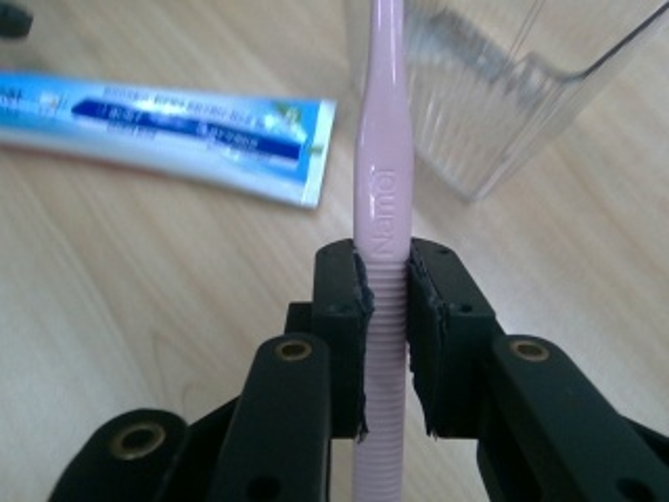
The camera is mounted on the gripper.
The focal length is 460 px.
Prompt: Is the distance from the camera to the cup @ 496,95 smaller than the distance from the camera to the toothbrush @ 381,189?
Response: No.

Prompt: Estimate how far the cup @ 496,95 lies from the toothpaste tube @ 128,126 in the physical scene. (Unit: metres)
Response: About 0.168 meters.

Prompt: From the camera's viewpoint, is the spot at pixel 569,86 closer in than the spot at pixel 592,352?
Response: Yes.

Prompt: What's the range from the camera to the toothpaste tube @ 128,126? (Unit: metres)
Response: About 0.219 meters.

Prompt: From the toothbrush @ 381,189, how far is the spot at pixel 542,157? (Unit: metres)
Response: About 0.176 meters.

